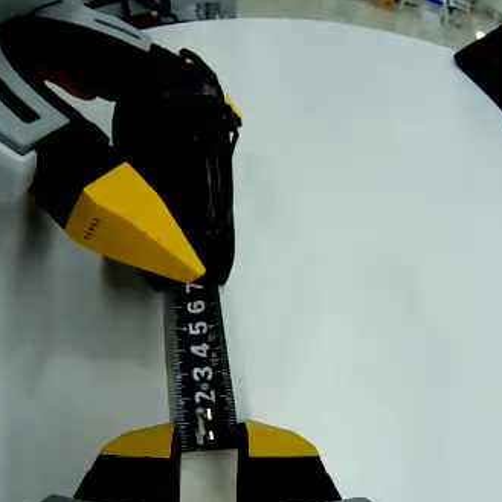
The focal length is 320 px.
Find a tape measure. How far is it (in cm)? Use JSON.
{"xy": [200, 382], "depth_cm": 11.3}
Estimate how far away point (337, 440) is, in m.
0.116
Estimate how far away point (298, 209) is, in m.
0.175
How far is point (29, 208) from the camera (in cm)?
19.4
